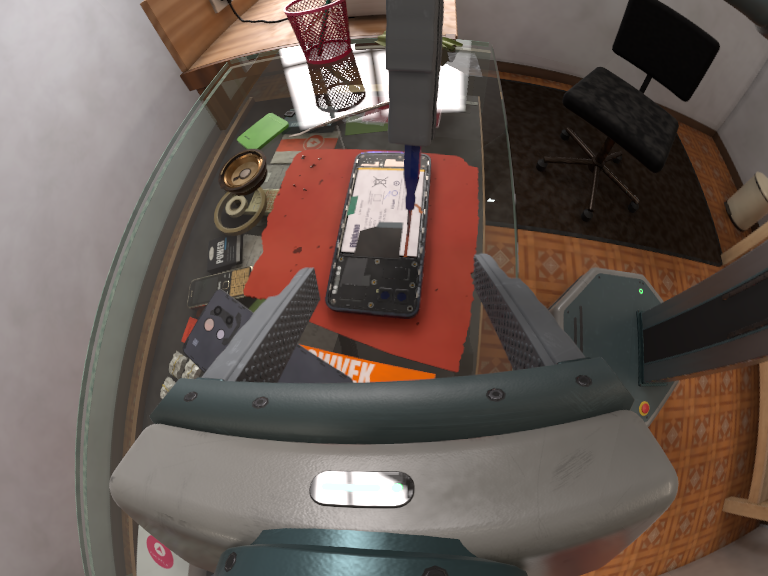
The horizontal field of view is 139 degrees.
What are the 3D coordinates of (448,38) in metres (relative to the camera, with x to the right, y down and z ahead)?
(0.100, -0.386, 0.378)

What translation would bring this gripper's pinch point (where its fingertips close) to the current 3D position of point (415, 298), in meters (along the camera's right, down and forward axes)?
(0.018, 0.015, 0.039)

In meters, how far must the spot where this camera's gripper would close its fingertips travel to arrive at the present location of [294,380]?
0.117

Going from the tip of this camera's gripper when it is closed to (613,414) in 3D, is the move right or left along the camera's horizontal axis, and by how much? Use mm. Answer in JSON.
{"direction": "right", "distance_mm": 44}

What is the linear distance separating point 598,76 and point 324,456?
157.2 centimetres

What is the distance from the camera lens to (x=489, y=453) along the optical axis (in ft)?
0.173

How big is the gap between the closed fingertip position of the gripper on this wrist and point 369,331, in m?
0.058

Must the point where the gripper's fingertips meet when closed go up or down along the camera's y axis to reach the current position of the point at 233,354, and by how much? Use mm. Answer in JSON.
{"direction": "down", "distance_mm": 33}

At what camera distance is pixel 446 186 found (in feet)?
0.929

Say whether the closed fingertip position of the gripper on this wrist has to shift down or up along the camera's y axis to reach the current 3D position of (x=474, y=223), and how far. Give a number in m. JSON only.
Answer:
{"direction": "up", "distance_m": 0.050}

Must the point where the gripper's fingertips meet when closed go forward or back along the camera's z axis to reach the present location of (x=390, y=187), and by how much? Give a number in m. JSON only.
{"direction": "forward", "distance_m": 0.072}

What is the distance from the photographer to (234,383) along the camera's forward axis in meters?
0.082

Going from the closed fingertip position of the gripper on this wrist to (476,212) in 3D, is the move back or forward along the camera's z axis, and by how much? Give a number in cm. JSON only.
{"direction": "forward", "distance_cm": 6.3}

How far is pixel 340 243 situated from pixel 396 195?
0.067 m

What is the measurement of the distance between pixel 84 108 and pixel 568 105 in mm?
1965

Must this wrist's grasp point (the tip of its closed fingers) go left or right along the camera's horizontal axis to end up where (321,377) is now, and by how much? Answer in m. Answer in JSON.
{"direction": "left", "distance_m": 0.056}

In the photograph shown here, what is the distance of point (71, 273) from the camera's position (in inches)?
34.24

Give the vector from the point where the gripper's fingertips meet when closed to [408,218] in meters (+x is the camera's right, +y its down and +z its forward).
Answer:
(0.010, -0.041, 0.008)

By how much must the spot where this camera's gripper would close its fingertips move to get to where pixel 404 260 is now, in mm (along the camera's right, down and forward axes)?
(9, -15, 47)

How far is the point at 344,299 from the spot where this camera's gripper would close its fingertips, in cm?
5.8
